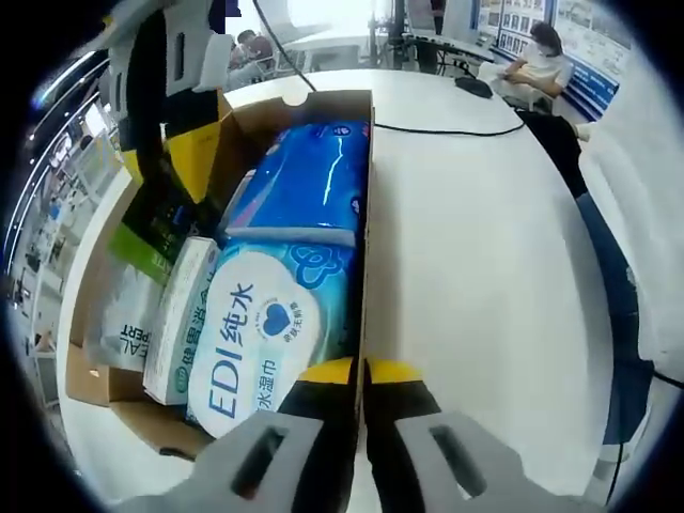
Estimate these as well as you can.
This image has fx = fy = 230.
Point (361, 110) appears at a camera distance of 0.188 m.
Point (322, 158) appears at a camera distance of 0.164 m.
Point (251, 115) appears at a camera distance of 0.188 m.
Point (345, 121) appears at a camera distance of 0.192 m.
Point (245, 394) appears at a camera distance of 0.084 m.
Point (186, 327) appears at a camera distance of 0.106 m.
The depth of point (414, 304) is 0.164 m.
